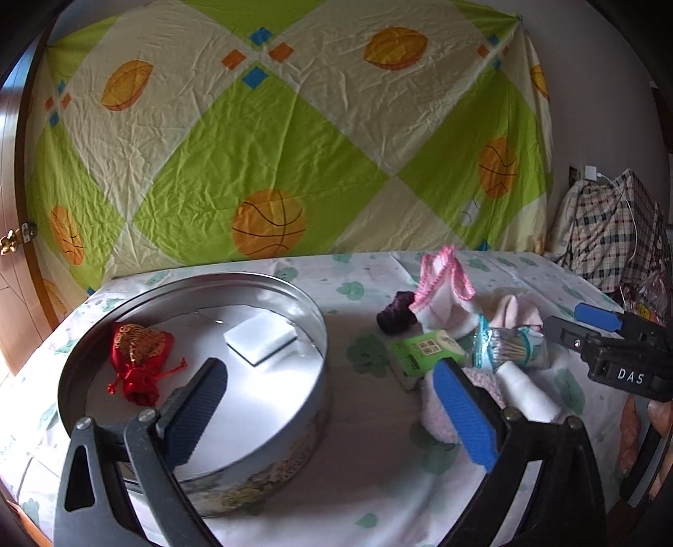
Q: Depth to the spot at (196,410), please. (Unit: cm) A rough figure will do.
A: around 8 centimeters
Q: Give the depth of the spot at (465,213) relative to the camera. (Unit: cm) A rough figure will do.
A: around 53 centimeters
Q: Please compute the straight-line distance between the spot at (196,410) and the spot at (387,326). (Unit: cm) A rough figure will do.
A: around 24 centimeters
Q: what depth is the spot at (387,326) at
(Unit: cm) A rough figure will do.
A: around 29 centimeters
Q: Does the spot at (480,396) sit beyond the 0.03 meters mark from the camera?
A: yes
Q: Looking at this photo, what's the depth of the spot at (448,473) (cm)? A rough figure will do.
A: around 14 centimeters
